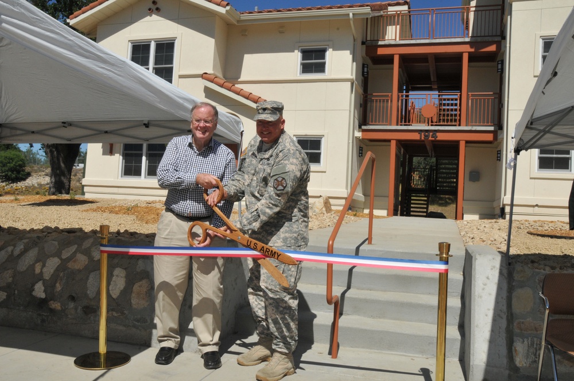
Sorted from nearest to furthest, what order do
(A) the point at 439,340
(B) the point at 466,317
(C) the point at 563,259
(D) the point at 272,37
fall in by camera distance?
(A) the point at 439,340 → (B) the point at 466,317 → (C) the point at 563,259 → (D) the point at 272,37

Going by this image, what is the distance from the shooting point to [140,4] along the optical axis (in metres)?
15.4

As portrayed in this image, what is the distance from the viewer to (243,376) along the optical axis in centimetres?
344

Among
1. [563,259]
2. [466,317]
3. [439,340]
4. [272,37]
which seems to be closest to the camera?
[439,340]

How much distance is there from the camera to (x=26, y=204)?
39.9 feet

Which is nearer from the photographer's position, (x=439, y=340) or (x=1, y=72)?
(x=439, y=340)

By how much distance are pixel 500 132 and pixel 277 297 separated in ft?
41.1

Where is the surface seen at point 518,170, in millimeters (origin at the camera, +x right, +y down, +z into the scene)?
(6126, -540, 12703)

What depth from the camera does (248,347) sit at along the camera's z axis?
404 centimetres

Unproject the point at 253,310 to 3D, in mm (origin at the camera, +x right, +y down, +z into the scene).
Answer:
(-250, 908, 3635)

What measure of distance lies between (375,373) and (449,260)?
64.4 inches

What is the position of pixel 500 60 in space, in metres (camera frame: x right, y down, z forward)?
(6.62, -4.03, 14.87)

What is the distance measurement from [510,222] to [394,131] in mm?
10738

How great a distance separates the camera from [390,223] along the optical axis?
9.39 metres

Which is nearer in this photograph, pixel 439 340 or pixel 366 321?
pixel 439 340

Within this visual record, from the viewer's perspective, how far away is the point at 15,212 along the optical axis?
9828 mm

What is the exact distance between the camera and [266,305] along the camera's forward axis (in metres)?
3.48

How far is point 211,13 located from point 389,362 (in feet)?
43.0

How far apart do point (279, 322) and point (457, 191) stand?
12.2 m

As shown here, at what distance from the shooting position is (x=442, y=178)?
65.8 ft

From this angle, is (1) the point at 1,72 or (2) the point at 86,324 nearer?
(2) the point at 86,324

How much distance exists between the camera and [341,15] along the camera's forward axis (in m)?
14.1

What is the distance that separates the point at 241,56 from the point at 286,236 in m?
12.7
